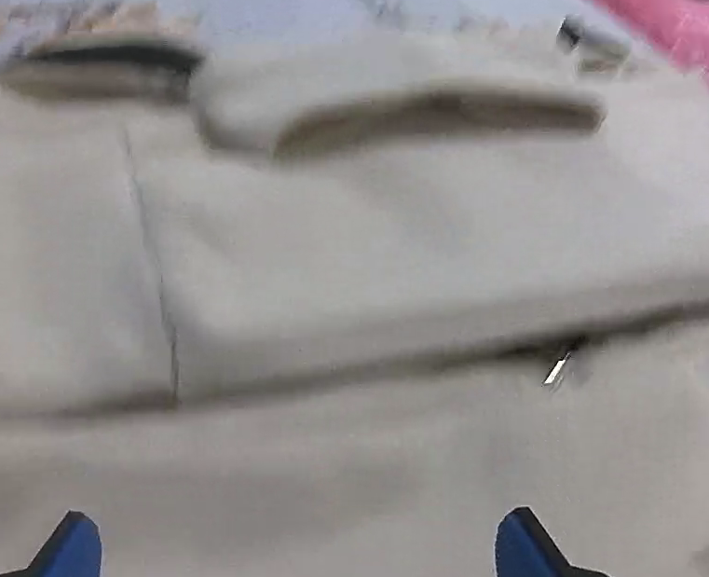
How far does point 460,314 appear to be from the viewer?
0.585 feet

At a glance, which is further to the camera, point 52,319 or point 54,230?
point 54,230

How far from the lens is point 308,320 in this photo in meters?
0.165

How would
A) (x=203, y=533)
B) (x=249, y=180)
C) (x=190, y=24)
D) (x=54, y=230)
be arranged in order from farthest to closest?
(x=190, y=24), (x=249, y=180), (x=54, y=230), (x=203, y=533)

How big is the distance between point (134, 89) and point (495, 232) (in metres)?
0.174

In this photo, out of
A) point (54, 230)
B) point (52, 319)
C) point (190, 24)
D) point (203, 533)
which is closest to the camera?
point (203, 533)

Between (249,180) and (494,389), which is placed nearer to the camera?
(494,389)

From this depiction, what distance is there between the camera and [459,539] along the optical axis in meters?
0.145

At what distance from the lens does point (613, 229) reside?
0.735 feet

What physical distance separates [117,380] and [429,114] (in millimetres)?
192

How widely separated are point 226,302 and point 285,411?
3.6cm

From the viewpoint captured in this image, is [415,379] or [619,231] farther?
[619,231]

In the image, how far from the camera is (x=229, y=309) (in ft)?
0.529

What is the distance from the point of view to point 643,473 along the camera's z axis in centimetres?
16.2

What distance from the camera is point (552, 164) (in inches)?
10.09

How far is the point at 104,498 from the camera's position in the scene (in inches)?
5.34

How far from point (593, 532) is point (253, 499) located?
98 mm

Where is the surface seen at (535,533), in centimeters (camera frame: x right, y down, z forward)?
(3.6, 4.6, 9.9)

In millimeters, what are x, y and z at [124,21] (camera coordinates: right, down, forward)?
(-153, -192, 347)

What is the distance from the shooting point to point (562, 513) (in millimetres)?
149

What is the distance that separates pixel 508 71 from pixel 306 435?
0.208 m

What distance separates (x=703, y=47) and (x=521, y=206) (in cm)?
40.4

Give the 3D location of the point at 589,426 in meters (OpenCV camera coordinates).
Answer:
(0.077, 0.042, 0.171)
